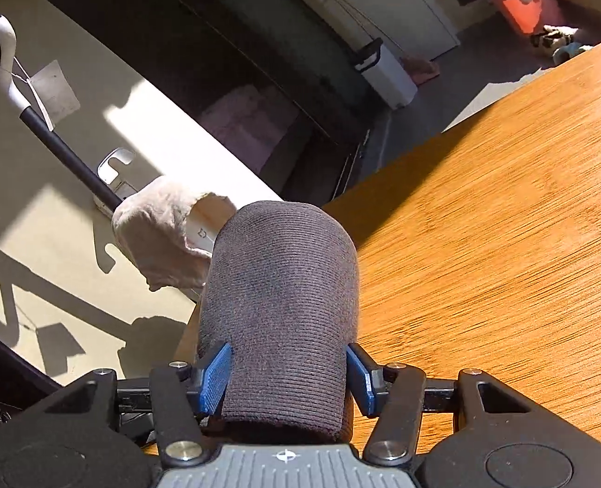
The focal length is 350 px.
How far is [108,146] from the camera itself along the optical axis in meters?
0.725

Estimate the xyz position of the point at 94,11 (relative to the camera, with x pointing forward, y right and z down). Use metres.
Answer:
(1.132, -0.936, -1.116)

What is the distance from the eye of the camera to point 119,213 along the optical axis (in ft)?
1.685

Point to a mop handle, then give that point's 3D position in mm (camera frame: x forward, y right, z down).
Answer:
(28, 105), at (420, -459, -249)

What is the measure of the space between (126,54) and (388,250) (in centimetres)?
171.9

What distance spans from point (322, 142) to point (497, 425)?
7.325 feet

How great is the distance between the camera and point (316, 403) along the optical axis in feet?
0.341

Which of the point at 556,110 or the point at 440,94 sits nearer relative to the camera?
the point at 556,110

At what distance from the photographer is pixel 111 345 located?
1.975ft

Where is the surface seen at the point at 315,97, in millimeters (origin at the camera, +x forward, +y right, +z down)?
(1592, 77, -718)

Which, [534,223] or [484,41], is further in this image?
[484,41]

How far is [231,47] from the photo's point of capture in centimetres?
147.8

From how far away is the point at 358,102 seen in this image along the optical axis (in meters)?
2.028

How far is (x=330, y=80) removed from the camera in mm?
1963

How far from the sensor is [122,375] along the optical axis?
593 mm

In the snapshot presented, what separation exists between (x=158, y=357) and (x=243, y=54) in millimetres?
1401

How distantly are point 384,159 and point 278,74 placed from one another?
2.133 ft

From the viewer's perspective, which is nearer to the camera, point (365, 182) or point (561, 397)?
point (561, 397)
